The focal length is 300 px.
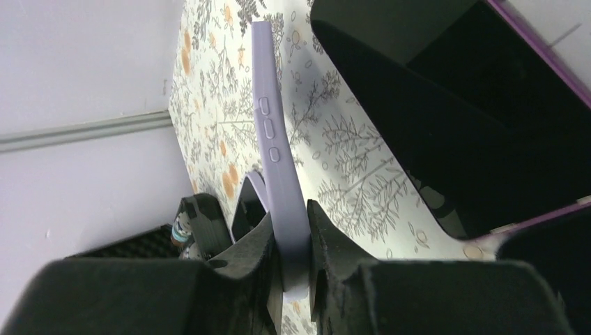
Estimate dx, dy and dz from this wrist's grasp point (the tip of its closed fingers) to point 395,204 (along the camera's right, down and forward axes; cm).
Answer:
(5.4, 0.0, 1.6)

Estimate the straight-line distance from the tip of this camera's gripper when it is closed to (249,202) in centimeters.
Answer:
18.7

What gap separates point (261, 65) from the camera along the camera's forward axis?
14.9 centimetres

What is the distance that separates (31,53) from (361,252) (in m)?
0.541

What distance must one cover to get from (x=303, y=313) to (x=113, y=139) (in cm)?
60.9

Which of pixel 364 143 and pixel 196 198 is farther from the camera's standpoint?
pixel 196 198

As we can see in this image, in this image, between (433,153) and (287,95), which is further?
(287,95)

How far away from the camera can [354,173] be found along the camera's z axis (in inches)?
7.44

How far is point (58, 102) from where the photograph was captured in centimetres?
53.8

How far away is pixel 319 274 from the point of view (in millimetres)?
72

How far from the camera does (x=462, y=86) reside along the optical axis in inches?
4.46

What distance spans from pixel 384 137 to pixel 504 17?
6.8cm

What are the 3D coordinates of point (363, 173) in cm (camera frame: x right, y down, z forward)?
(3.9, 0.1, 18.2)

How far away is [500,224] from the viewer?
0.375 ft

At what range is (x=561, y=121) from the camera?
9.1 centimetres

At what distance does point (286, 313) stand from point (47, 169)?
594mm

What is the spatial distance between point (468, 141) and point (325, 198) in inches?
4.75

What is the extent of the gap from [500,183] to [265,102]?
0.098 meters

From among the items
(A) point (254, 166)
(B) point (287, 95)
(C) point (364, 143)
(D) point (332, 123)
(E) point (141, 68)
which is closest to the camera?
(C) point (364, 143)

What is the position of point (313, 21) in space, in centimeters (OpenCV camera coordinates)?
(0.9, -8.6, 17.4)

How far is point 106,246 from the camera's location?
1.931ft

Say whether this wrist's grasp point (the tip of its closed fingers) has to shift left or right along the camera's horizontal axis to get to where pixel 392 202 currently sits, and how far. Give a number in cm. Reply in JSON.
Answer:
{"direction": "right", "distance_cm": 5.3}

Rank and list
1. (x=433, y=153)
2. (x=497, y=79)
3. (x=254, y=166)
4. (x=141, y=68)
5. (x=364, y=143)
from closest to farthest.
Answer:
(x=497, y=79) < (x=433, y=153) < (x=364, y=143) < (x=254, y=166) < (x=141, y=68)

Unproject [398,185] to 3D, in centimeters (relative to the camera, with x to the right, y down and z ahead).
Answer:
(5.3, 0.8, 16.1)

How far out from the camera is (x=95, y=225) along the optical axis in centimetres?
62.6

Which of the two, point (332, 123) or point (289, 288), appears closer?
point (289, 288)

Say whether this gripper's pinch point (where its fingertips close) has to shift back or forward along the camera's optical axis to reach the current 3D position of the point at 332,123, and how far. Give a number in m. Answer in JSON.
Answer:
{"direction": "forward", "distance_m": 0.046}
